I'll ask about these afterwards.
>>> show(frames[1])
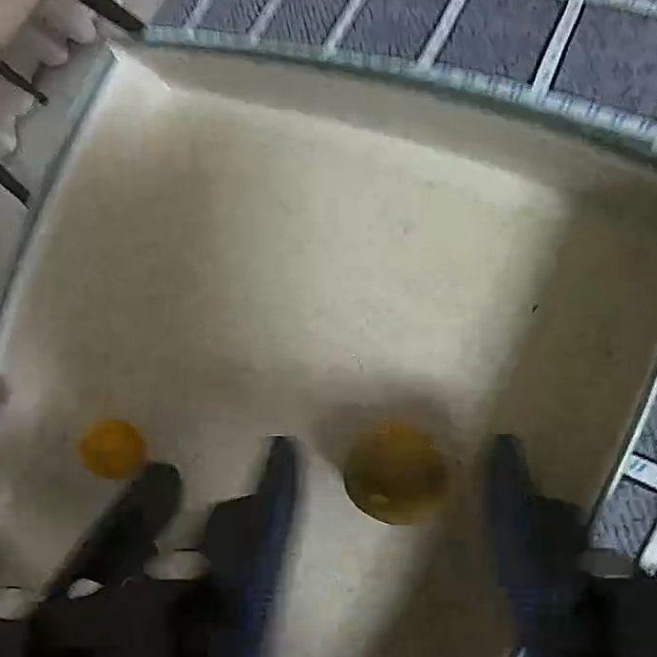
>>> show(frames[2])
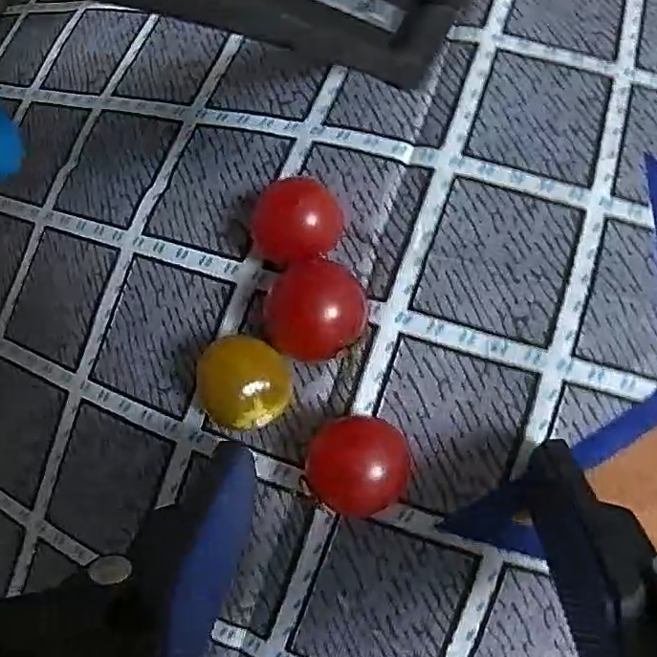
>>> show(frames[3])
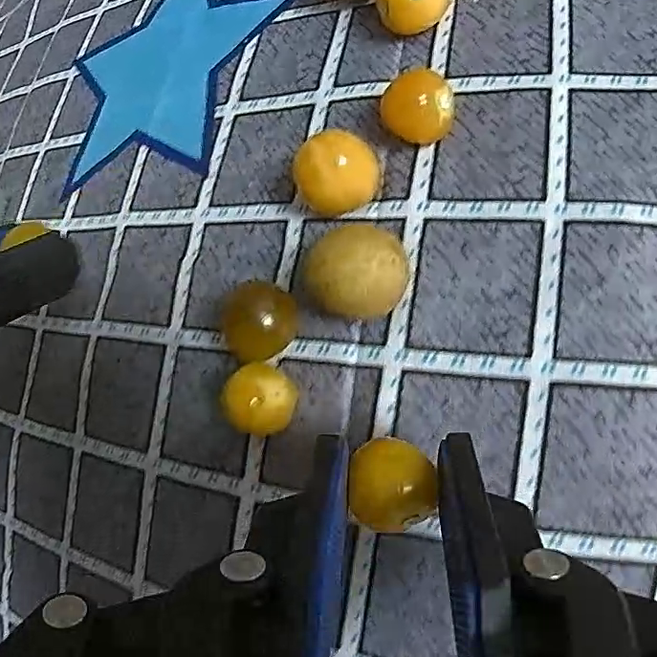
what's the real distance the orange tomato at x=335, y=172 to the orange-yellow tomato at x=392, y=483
0.086 m
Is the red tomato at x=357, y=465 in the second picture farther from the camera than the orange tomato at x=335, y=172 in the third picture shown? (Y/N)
N
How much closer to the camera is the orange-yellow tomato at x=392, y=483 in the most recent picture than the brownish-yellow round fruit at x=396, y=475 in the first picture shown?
0.021 m
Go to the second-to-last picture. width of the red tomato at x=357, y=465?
0.022 m
